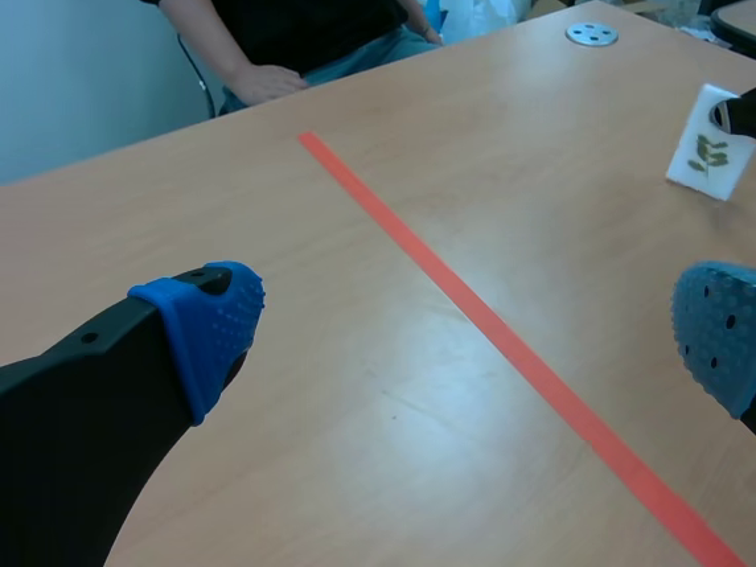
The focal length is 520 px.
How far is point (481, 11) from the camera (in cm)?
216.3
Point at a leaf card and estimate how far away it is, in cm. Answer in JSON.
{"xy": [706, 144], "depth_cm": 48.3}
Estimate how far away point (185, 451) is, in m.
0.34
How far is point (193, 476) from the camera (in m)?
0.33
